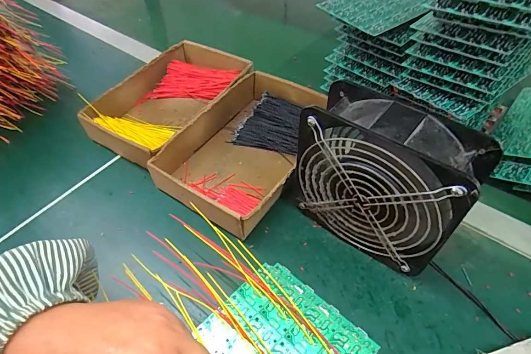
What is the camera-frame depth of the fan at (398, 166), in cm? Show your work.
Edge pixels: (300, 113), (470, 210)
Actual size across the view: about 18.8 cm
Apparent size = sqrt((470 - 300)^2 + (210 - 113)^2) = 196 px
Focal length: about 340 px
Depth = focal length * actual size / apparent size = 340 * 18.8 / 196 = 32.6 cm
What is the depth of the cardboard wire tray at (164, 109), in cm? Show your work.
Edge pixels: (105, 147), (214, 48)
Actual size across the view: about 22.1 cm
Apparent size = sqrt((214 - 105)^2 + (147 - 48)^2) = 147 px
Depth = focal length * actual size / apparent size = 340 * 22.1 / 147 = 51.1 cm
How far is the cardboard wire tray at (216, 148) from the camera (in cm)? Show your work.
Edge pixels: (300, 84), (214, 223)
Actual size across the view: about 21.1 cm
Apparent size = sqrt((300 - 214)^2 + (223 - 84)^2) = 163 px
Depth = focal length * actual size / apparent size = 340 * 21.1 / 163 = 44.0 cm
